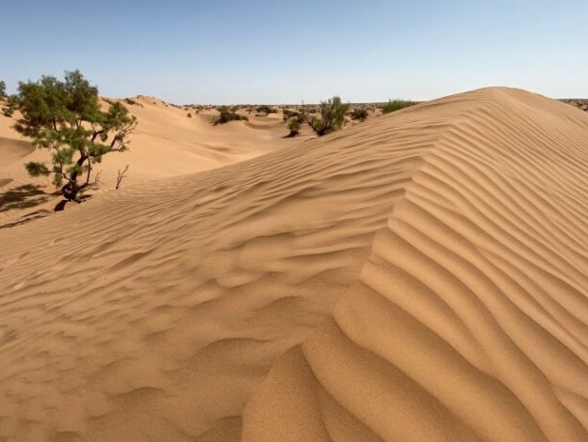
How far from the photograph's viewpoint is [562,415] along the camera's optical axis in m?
1.30

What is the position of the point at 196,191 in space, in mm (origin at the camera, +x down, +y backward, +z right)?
(-388, -4807, -1282)

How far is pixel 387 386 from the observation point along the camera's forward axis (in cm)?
126

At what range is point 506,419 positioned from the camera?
1225 mm

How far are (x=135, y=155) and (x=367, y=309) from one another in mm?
14607

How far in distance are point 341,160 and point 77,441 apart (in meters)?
2.79

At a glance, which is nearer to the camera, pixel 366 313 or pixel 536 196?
pixel 366 313

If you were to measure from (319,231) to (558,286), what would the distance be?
1351mm

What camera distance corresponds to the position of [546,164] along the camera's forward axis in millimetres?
3961

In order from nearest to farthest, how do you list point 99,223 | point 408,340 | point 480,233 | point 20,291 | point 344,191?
point 408,340
point 480,233
point 344,191
point 20,291
point 99,223

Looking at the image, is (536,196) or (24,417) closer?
(24,417)

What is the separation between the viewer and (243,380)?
1.32m

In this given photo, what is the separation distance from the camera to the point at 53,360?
1956 millimetres

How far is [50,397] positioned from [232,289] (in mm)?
918

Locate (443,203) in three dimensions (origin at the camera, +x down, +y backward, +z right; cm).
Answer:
(-12, -232, 96)

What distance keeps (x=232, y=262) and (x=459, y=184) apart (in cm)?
171

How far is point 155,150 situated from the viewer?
53.5ft

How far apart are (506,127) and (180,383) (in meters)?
4.71

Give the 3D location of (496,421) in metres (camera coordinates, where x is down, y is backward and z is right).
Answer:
(0.66, -1.21, 0.66)

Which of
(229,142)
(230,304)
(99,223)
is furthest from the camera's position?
(229,142)

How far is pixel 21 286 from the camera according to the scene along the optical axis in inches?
140

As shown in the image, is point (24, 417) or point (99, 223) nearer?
point (24, 417)

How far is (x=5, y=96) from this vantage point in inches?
1401
